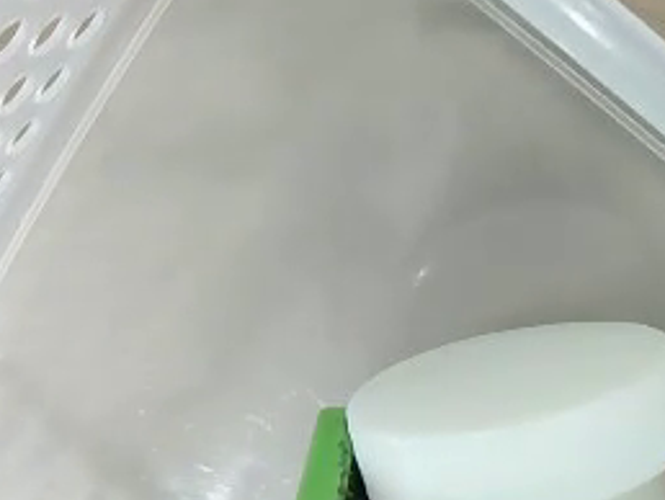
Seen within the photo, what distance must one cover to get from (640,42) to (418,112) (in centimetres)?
8.3

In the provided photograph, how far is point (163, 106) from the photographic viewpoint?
0.547 feet

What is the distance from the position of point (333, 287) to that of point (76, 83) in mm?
60

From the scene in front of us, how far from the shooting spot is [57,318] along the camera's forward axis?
0.618 feet

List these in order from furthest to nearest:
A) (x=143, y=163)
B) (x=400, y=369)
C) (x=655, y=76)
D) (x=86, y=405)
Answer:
(x=86, y=405), (x=143, y=163), (x=400, y=369), (x=655, y=76)

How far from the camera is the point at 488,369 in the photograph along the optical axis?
0.137 m

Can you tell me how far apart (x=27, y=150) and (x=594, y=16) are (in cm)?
12.0

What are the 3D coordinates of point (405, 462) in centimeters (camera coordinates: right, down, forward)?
(1.0, 3.0, 12.7)

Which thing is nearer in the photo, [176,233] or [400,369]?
[400,369]

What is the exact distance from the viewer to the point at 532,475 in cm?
12.1

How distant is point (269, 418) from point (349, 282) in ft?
0.116

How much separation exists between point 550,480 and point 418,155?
6.3cm

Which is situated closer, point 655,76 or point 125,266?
point 655,76

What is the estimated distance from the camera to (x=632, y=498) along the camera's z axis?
12.3 cm

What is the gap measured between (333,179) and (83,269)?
0.182 ft

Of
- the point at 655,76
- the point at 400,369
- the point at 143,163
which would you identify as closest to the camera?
the point at 655,76

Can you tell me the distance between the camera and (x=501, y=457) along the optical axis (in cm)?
12.2

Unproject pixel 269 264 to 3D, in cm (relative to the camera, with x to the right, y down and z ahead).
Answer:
(-1.2, 0.3, 17.4)

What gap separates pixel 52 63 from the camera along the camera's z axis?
147mm

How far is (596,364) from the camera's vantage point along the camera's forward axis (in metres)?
0.131

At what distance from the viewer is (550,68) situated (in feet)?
0.493

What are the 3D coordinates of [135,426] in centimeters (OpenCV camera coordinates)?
(-4.2, 3.7, 19.4)

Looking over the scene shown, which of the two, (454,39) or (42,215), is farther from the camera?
(42,215)
